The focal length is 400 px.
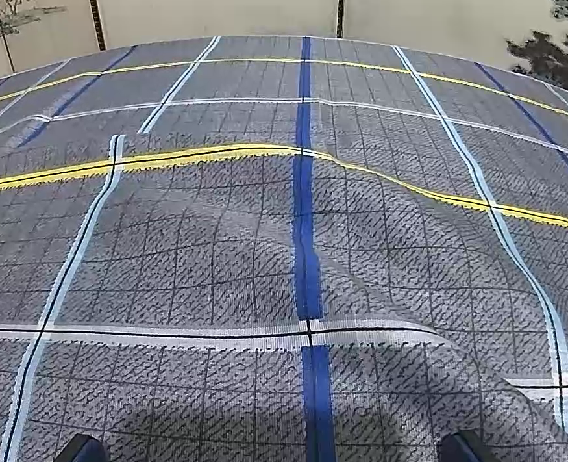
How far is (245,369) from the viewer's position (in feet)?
0.390

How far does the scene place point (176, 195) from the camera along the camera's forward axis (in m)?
0.189

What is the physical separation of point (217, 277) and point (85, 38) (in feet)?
2.910

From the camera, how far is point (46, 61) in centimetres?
86.7

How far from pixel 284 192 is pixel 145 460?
12.7cm

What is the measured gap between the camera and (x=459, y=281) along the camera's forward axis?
0.144m

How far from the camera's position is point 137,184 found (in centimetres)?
19.9

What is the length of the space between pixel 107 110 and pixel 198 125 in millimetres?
96

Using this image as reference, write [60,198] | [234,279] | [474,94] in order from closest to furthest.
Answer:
[234,279], [60,198], [474,94]

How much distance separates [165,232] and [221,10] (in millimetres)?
701

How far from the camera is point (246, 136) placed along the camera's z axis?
0.239m

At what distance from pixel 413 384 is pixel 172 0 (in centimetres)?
81.8

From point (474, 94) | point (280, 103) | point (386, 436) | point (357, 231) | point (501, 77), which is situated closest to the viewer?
point (386, 436)

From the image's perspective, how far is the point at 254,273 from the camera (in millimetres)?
143

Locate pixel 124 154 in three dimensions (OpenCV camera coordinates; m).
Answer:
(-0.089, -0.047, 0.213)

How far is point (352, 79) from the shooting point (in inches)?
12.86

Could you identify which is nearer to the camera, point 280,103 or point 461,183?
point 461,183

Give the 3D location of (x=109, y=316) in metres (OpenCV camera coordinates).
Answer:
(-0.066, 0.030, 0.137)

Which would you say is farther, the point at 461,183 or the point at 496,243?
the point at 461,183

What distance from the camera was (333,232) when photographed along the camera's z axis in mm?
170

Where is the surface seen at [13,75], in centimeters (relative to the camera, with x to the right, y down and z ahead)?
(-38.3, -25.5, 45.9)

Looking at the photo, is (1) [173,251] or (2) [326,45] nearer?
(1) [173,251]

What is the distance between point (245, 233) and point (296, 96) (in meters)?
0.166
